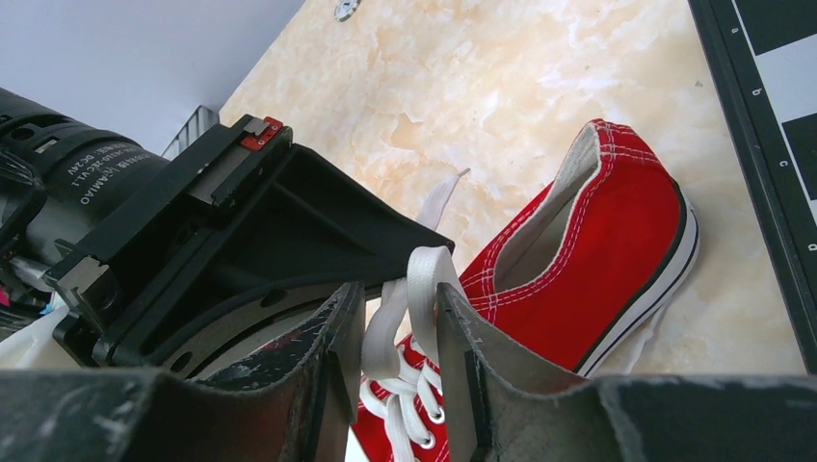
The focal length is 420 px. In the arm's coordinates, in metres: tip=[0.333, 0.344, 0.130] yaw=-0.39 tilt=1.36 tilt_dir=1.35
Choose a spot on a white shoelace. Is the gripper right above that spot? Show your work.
White shoelace: at (409, 293)
Going straight down, the gripper lands at: (401, 292)
Gap right in the image ~ 0.004 m
Gap up in the image ~ -0.001 m
Image right, in the arm's axes = (cos(yaw), sin(yaw)) = (cos(-0.39), sin(-0.39)) = (0.925, -0.380)
Image up, in the arm's axes = (-sin(yaw), cos(yaw)) = (0.380, 0.925)
Move = gap right * image right + gap up * image up = 0.004 * (0.925, -0.380) + (-0.001) * (0.380, 0.925) = (0.003, -0.002) m
Target = tip + move = (0.333, 0.344) + (0.003, -0.002) = (0.336, 0.342) m
Length of the move = sqrt(0.003**2 + (-0.002)**2) = 0.004 m
Lined up (within 0.02 m)? 0.004 < 0.02, so yes
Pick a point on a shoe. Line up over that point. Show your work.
Shoe: at (583, 267)
Going straight down, the gripper lands at: (401, 292)
Gap right in the image ~ 0.051 m
Gap up in the image ~ 0.015 m
Image right, in the arm's axes = (cos(yaw), sin(yaw)) = (cos(-0.39), sin(-0.39)) = (0.925, -0.380)
Image up, in the arm's axes = (-sin(yaw), cos(yaw)) = (0.380, 0.925)
Move = gap right * image right + gap up * image up = 0.051 * (0.925, -0.380) + 0.015 * (0.380, 0.925) = (0.053, -0.006) m
Target = tip + move = (0.333, 0.344) + (0.053, -0.006) = (0.386, 0.338) m
Length of the move = sqrt(0.053**2 + (-0.006)**2) = 0.053 m
Lined up before the move (within 0.02 m)? 0.053 >= 0.02, so no
